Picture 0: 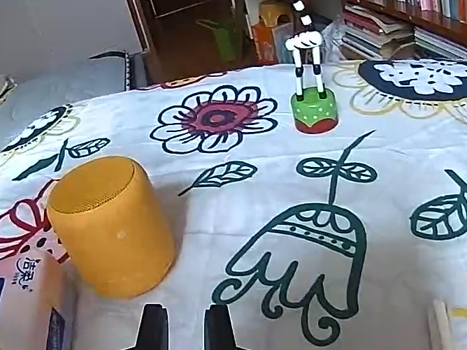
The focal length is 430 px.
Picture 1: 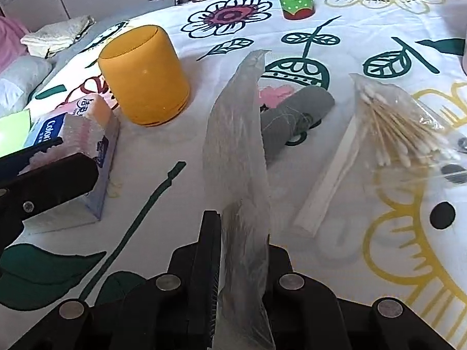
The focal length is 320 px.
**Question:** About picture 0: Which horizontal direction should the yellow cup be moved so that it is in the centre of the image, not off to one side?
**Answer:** Right.

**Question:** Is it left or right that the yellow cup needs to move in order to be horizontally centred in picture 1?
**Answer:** Right.

